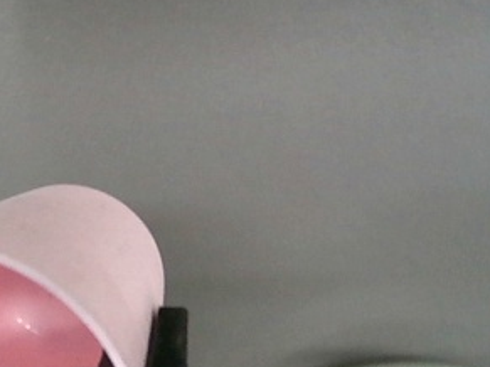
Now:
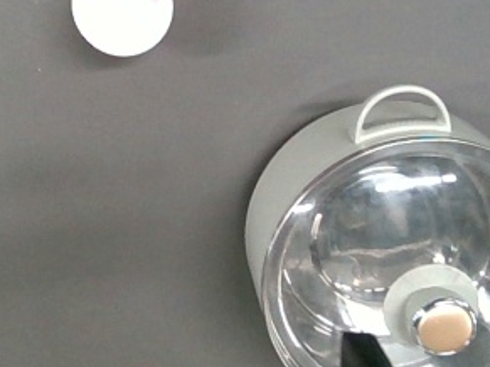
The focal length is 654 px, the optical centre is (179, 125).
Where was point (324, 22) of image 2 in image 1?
[333, 237]
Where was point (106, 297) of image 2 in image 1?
out of view
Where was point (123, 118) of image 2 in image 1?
hidden
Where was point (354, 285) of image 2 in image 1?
out of view
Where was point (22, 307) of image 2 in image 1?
out of view
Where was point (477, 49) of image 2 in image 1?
out of view
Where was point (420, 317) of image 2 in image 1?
out of view
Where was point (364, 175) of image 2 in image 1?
out of view
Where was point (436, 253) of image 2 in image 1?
out of view
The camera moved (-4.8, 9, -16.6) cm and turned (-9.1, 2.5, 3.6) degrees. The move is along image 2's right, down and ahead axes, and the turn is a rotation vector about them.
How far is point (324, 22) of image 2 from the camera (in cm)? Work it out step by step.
Match in image 1: (333, 237)
Lens distortion: small
Corrected for the turn = (333, 237) rotated by (9.1, -2.5, -3.6) degrees = (305, 123)
Shift in y = 123 − 22 = 101 px
Pixels from centre = 123 − 125 = -2 px
Depth = (focal length × move down − pixels from centre × move ahead) / shift = (654 × 9 − (-2) × (-16.6)) / 101 = (5886 − 33.2) / 101 = 5852.8 / 101 = 57.9 cm
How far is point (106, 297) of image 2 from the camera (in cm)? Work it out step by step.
Match in image 1: out of view, so can't triangulate
Depth by eye ≈ 63.8 cm
